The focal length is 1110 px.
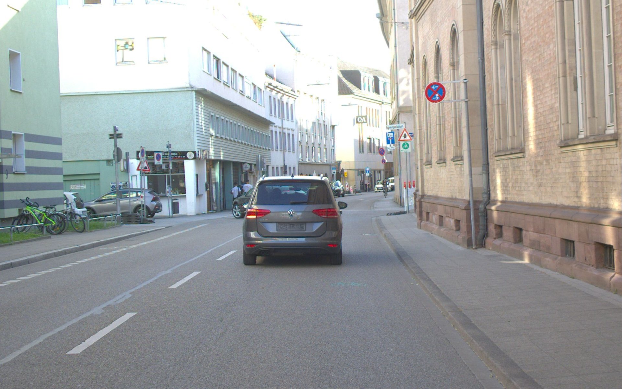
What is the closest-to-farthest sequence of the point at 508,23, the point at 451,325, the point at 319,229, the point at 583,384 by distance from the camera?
the point at 583,384
the point at 451,325
the point at 319,229
the point at 508,23

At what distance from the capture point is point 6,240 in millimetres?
28579

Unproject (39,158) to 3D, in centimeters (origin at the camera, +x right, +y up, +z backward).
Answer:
(-930, 111, -3826)

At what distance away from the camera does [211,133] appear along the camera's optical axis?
5753 centimetres

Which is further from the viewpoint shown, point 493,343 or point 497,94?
point 497,94

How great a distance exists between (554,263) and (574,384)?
8.46 meters

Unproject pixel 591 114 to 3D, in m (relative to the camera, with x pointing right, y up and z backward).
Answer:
(3.81, 1.01, -14.96)

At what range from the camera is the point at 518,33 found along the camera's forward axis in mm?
18977

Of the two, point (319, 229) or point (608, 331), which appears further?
point (319, 229)

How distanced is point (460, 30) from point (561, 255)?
9.11 m

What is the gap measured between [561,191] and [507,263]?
2.03 m

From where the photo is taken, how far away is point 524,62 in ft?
62.3

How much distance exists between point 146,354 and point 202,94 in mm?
47034

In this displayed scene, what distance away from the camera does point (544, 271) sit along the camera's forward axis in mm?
15702

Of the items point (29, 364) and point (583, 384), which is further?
point (29, 364)

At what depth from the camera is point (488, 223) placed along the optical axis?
70.2 feet

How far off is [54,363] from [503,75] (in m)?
13.1

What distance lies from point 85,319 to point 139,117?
44.8 meters

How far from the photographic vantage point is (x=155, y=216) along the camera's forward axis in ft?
154

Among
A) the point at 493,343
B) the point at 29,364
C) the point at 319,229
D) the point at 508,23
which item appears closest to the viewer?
the point at 29,364

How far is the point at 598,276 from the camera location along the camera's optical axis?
1345 centimetres

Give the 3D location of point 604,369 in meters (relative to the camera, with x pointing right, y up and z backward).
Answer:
(2.16, -1.30, -8.14)

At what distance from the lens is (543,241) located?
55.8ft
